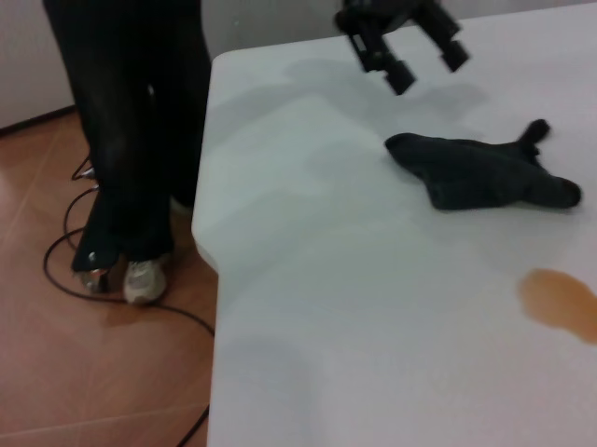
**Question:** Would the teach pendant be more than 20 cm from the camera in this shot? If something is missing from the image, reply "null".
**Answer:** null

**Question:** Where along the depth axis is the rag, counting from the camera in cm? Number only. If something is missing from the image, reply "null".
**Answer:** 44

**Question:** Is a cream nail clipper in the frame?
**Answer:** nope

